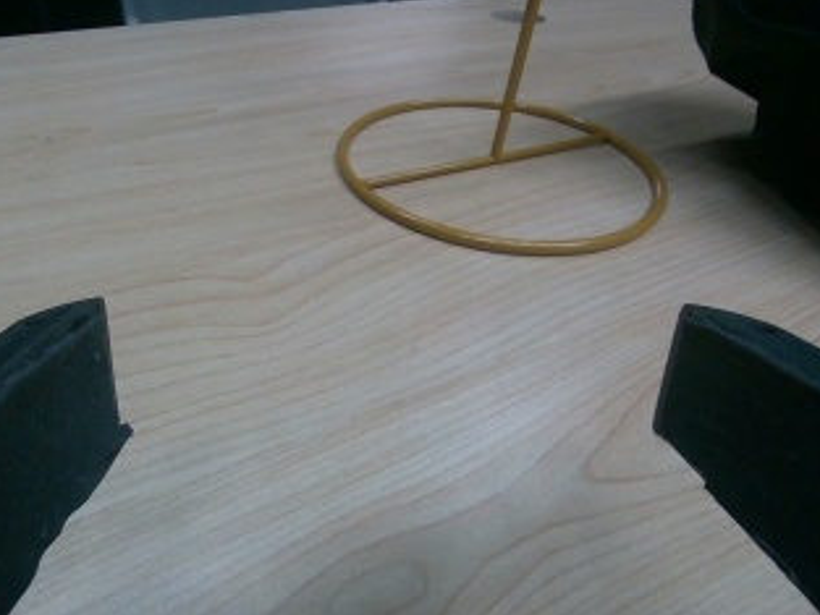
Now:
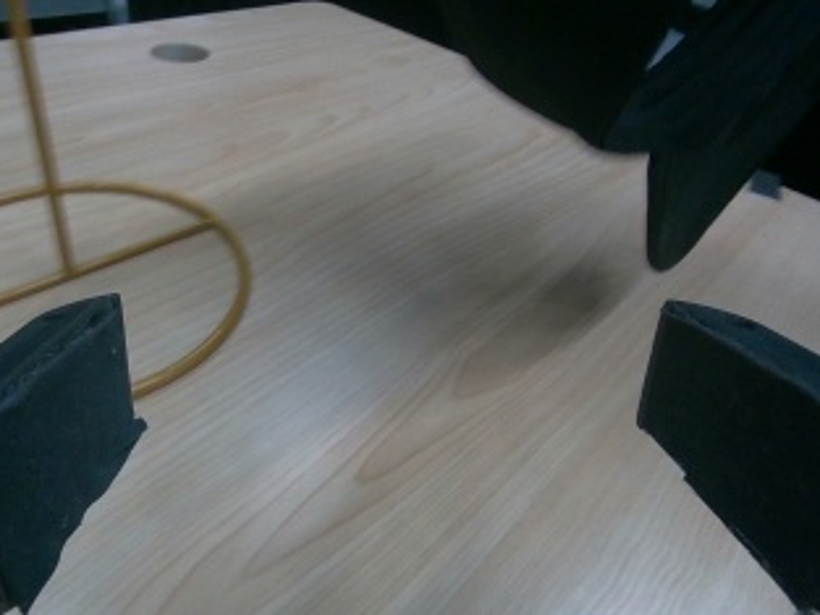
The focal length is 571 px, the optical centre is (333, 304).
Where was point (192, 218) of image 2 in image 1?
[584, 133]
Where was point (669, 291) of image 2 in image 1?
out of view
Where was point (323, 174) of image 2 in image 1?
[701, 113]
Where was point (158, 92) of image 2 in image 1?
[512, 43]
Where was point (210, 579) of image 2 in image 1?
hidden
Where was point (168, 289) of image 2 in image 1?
[585, 181]
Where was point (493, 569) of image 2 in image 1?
out of view
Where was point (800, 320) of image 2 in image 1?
out of view
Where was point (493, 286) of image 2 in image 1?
out of view
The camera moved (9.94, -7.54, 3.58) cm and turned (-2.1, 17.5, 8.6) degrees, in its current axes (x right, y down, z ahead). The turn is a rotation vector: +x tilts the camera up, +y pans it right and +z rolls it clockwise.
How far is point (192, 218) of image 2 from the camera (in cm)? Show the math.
In image 1: (584, 133)
Lens distortion: small
Corrected for the turn = (584, 133) rotated by (2.1, -17.5, -8.6) degrees = (370, 102)
Disparity in x = 370 - 192 = 178 px
Pixels from centre = 370 - 333 = 37 px
Depth = (focal length · move right - pixels from centre · move ahead) / disparity = (571 · 9.94 - 37 · 3.58) / 178 = (5675.74 - 132.46) / 178 = 5543.28 / 178 = 31.1 cm
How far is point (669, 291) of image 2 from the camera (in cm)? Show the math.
In image 1: out of view, so can't triangulate
Estimated depth ≈ 30.7 cm
